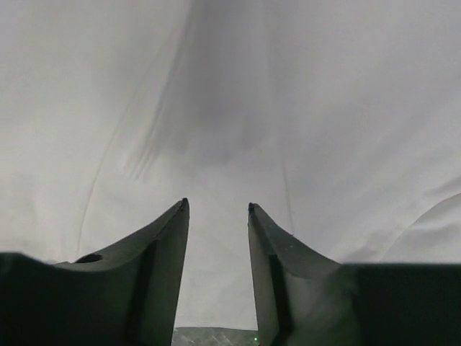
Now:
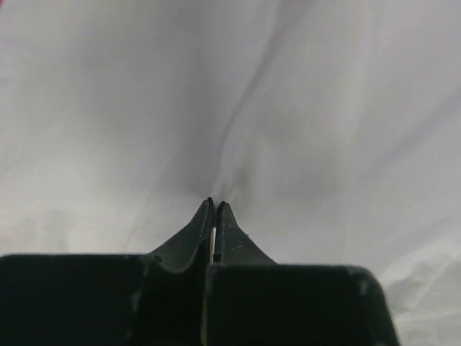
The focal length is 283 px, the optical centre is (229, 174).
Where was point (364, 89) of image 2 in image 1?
[288, 57]
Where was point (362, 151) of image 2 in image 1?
[297, 115]
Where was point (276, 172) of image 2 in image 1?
[218, 135]
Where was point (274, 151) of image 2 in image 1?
[214, 114]
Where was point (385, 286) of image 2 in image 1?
[343, 256]
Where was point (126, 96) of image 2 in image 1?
[77, 61]
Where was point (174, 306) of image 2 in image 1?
on the gripper
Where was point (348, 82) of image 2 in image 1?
[273, 50]
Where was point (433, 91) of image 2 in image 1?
[353, 60]
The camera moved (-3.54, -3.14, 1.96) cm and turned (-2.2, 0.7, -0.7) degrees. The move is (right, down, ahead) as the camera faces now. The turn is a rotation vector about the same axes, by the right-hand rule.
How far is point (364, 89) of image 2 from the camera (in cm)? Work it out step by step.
In image 1: (288, 57)
Lens distortion: small
With the camera's turn undone = (288, 57) rotated by (2.2, -0.7, 0.7) degrees = (287, 45)
Disparity in x = 287 - 364 = -77 px
Pixels from centre = 287 - 229 = 58 px
Depth = (focal length × move right - pixels from centre × move ahead) / disparity = (283 × (-3.54) - 58 × 1.96) / (-77) = (-1001.82 - 113.68) / (-77) = -1115.5 / (-77) = 14.5 cm
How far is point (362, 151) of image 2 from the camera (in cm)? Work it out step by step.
In image 1: (297, 115)
Lens distortion: small
With the camera's turn undone = (297, 115) rotated by (2.2, -0.7, 0.7) degrees = (295, 105)
Disparity in x = 295 - 362 = -67 px
Pixels from centre = 295 - 229 = 66 px
Depth = (focal length × move right - pixels from centre × move ahead) / disparity = (283 × (-3.54) - 66 × 1.96) / (-67) = (-1001.82 - 129.36) / (-67) = -1131.18 / (-67) = 16.9 cm
